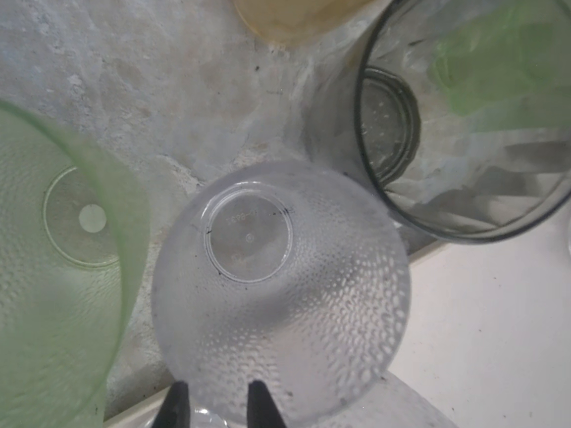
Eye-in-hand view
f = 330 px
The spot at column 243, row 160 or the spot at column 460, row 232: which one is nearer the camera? The spot at column 460, row 232.
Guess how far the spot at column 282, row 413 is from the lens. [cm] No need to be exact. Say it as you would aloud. Ten centimetres.
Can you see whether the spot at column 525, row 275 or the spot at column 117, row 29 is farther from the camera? The spot at column 525, row 275.
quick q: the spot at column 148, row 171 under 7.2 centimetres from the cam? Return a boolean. False
